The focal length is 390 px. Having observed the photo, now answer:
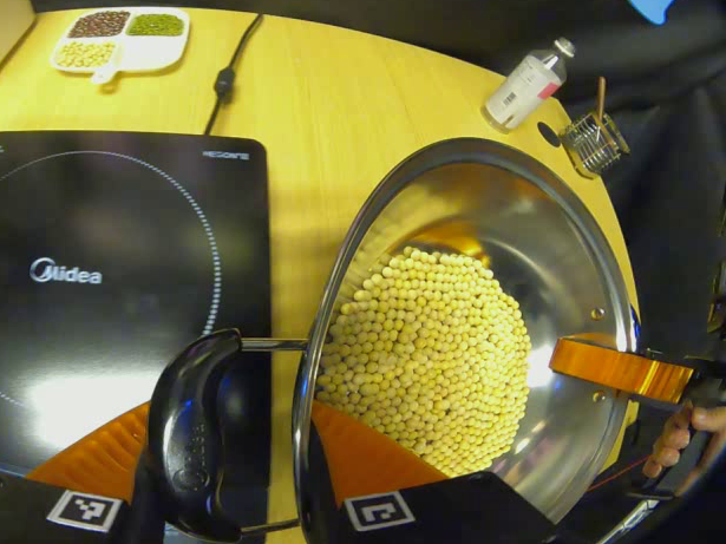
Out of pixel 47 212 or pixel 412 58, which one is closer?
pixel 47 212

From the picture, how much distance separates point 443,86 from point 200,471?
54.1 centimetres

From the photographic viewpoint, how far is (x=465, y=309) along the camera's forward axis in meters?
0.222

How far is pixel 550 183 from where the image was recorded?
0.640 ft

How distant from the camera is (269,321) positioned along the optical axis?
8.51 inches

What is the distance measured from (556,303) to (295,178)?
0.789ft

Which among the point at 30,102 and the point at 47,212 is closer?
the point at 47,212

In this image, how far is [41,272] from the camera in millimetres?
160

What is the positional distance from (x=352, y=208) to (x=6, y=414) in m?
0.315

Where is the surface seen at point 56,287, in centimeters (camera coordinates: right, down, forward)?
(-17.2, 1.4, 16.2)

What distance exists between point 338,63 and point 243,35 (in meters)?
0.121

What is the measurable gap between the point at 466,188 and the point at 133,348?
0.203 m

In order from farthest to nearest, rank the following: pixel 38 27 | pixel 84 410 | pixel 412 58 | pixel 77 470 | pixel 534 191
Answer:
pixel 412 58
pixel 38 27
pixel 534 191
pixel 84 410
pixel 77 470

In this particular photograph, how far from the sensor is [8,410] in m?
0.127

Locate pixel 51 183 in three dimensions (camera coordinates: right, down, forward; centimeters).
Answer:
(-19.9, -6.5, 17.7)

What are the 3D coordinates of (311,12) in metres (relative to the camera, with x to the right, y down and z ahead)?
(-0.036, -0.392, 0.394)

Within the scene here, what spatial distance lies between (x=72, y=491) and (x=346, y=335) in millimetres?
140

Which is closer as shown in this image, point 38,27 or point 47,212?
point 47,212

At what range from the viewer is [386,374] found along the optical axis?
0.602 ft

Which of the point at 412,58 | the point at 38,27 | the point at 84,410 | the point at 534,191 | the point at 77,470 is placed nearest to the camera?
the point at 77,470

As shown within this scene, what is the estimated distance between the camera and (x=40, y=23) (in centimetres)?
24.3

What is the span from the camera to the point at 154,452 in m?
0.084

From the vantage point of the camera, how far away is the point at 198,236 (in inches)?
8.37
